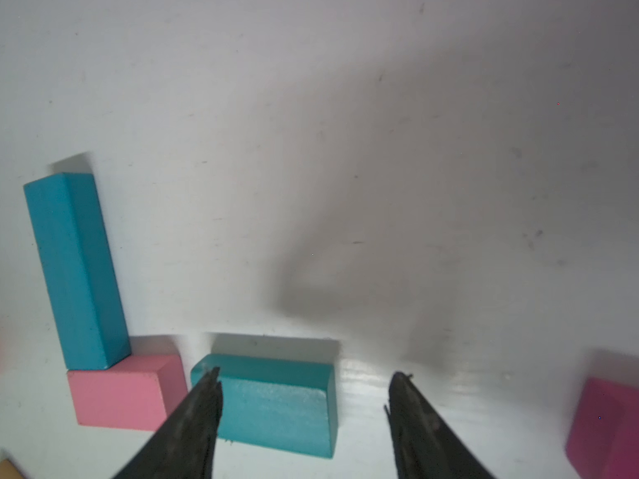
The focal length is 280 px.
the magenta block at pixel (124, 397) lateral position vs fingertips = 9 cm left
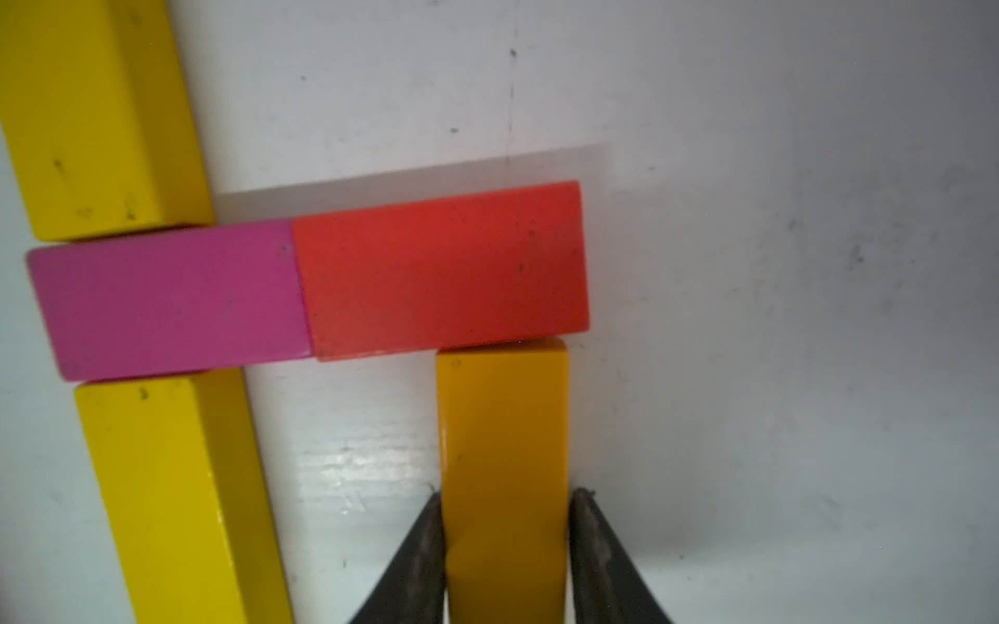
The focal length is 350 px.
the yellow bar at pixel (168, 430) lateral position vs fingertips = 8 cm left
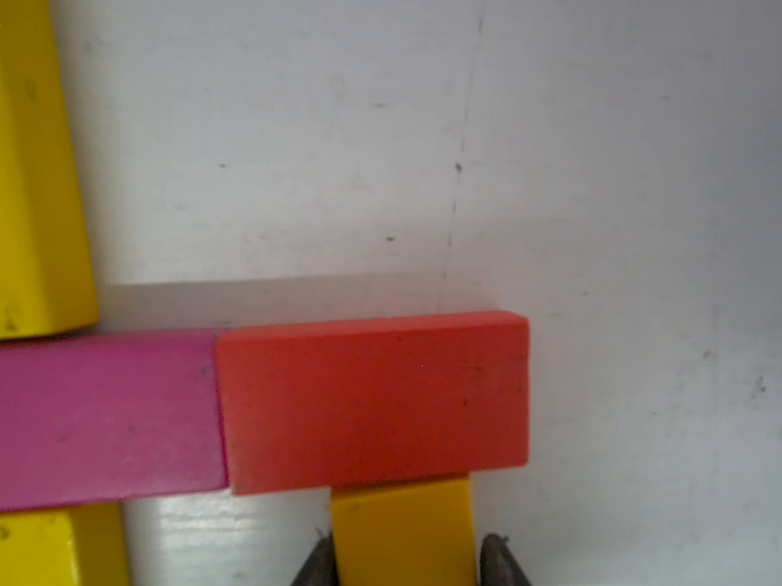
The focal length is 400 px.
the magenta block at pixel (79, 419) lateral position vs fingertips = 6 cm left
